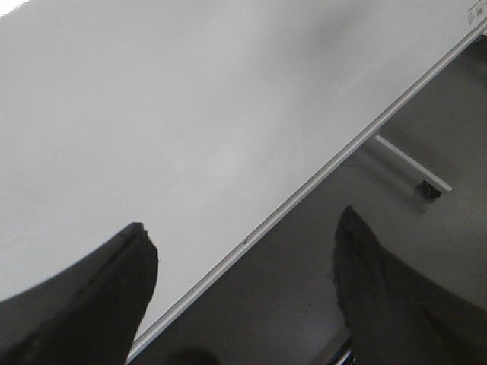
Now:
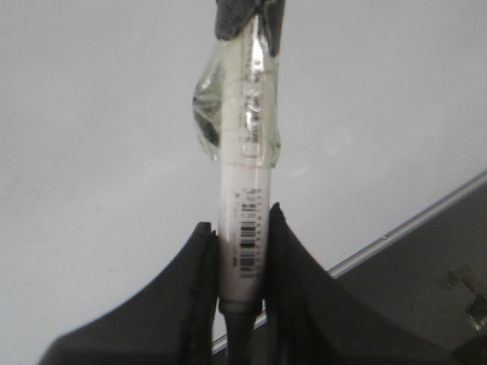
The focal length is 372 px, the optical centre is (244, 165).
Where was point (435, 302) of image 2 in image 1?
[330, 298]
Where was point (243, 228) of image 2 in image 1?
out of view
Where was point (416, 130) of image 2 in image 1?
[251, 140]
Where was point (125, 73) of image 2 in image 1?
out of view
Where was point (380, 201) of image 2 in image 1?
[232, 209]
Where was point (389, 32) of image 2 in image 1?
[204, 56]
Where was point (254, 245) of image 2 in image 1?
out of view
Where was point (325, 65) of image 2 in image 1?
[149, 89]
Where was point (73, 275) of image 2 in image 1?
out of view
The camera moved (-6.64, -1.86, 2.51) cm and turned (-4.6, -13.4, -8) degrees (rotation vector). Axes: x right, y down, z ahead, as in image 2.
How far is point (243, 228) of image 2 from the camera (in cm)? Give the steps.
Same point in image 1: out of view, so can't triangulate
Depth by eye ≈ 9.9 cm
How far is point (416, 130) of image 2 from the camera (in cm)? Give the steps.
Same point in image 1: (251, 140)
Lens distortion: small
Corrected for the turn = (251, 140) rotated by (4.6, 13.4, 8) degrees = (346, 116)
Shift in x = 346 − 416 = -70 px
Pixels from centre = 346 − 244 = 102 px
Depth = (focal length × move right − pixels from centre × move ahead) / shift = (372 × (-6.64) − 102 × 2.51) / (-70) = (-2470.08 − 256.02) / (-70) = -2726.1 / (-70) = 38.9 cm
